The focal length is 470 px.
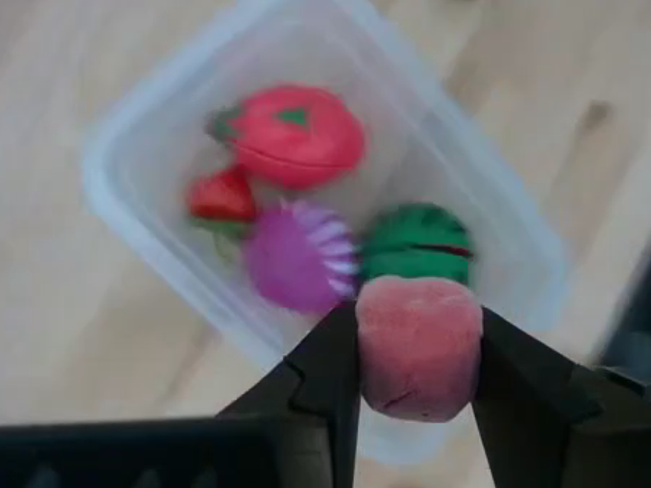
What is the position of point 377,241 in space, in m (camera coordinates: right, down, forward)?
(0.026, -0.001, 0.227)

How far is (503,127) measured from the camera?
28.1cm

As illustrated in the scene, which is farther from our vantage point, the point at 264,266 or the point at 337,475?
the point at 264,266

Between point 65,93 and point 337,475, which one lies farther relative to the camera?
point 65,93

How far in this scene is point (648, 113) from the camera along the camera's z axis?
0.979ft

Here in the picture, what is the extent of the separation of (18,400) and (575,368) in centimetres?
26.3

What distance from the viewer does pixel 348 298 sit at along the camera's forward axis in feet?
0.771

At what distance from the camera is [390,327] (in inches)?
3.67

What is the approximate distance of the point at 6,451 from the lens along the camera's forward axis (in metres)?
0.038

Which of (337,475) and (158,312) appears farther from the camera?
(158,312)

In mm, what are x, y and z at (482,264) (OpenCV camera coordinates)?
(98, 13, 282)

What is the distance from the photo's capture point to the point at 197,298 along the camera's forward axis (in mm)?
255

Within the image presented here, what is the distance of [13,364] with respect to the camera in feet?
0.796

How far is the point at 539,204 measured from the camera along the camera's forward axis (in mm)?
287

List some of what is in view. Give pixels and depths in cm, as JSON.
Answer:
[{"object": "green striped ball", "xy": [416, 243], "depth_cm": 21.7}, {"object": "little strawberry", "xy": [223, 198], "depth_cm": 23.2}]

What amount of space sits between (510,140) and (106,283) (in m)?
0.243

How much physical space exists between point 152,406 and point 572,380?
0.236 m

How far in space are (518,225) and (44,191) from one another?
26.3 cm
